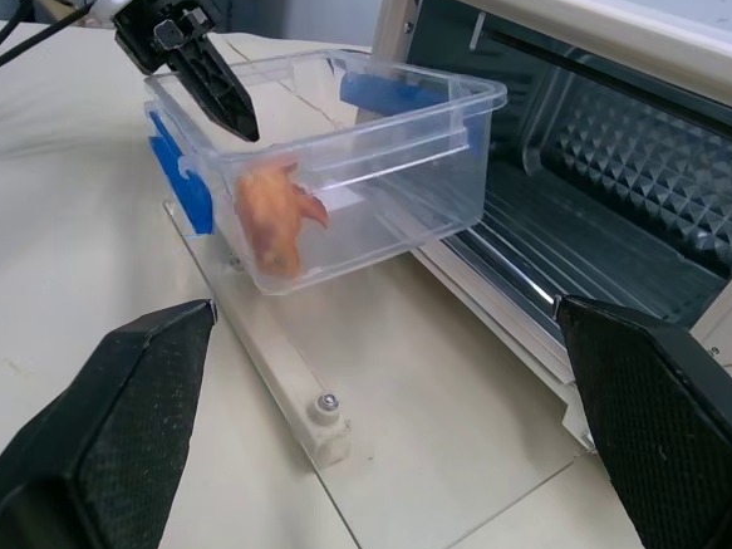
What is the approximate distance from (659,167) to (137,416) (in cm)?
42.1

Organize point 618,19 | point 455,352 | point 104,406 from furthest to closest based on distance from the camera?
point 455,352 → point 618,19 → point 104,406

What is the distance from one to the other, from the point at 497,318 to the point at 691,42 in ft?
0.502

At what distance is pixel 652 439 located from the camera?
0.229 feet

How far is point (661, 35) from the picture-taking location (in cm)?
18.9

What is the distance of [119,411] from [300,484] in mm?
168

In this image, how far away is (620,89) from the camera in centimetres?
22.1

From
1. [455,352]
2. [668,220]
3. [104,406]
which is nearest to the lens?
[104,406]

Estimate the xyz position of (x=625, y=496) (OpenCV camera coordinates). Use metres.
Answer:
(0.040, 0.034, 0.076)

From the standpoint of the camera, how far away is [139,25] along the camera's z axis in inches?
10.88

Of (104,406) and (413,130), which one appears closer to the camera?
(104,406)

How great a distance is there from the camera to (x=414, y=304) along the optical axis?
323mm

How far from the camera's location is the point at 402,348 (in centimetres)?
29.0

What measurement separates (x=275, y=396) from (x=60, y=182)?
9.59 inches

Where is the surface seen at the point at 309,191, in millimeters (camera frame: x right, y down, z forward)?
(-23, -34, 203)

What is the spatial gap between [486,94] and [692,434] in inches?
7.58

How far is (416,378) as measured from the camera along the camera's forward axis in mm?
273

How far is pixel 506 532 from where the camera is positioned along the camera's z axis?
214mm

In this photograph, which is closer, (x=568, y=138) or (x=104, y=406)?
(x=104, y=406)

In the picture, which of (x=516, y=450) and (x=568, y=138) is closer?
(x=516, y=450)

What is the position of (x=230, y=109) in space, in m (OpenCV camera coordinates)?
(-0.088, -0.107, 0.321)

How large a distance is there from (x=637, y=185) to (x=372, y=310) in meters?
0.252

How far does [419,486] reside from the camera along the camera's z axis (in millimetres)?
223
